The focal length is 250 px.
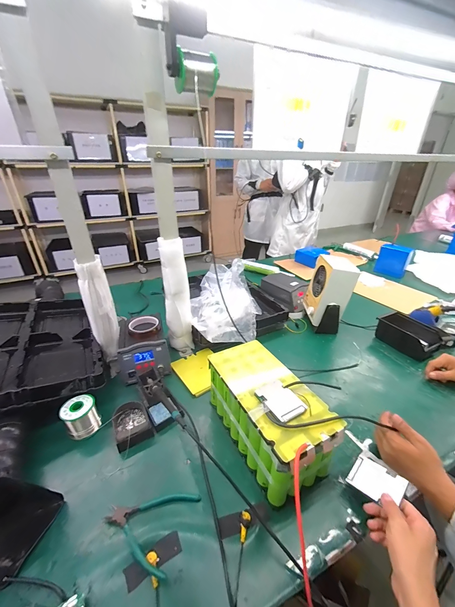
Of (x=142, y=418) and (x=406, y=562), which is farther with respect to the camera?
(x=142, y=418)

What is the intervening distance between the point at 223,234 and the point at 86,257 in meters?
2.05

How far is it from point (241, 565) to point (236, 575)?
14 mm

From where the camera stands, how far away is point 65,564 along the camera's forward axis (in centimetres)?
38.8

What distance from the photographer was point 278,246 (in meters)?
1.77

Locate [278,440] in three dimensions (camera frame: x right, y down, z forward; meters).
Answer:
(0.081, 0.218, 0.404)

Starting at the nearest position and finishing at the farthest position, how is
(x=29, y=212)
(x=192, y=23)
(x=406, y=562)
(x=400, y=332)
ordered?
(x=406, y=562) < (x=192, y=23) < (x=400, y=332) < (x=29, y=212)

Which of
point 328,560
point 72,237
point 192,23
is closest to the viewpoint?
point 328,560

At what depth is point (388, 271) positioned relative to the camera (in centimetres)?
135.1

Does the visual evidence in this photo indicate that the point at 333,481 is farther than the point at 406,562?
Yes

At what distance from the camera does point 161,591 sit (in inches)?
14.34

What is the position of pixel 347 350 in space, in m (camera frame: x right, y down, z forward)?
(0.388, 0.153, 0.824)

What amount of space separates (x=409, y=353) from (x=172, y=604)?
85.0 centimetres

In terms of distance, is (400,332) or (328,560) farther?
(400,332)

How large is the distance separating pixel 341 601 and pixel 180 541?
60.6 cm

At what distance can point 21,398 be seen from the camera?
0.54 meters

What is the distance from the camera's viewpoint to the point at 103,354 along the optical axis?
2.320ft

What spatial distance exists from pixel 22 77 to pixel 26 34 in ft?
0.20

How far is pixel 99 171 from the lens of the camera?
2.38m

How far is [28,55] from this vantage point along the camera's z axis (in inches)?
16.95

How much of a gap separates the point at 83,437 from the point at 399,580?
58.8cm

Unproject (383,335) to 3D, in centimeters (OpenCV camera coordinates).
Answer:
(53.1, 10.9, 86.7)

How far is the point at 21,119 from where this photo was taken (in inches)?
18.25
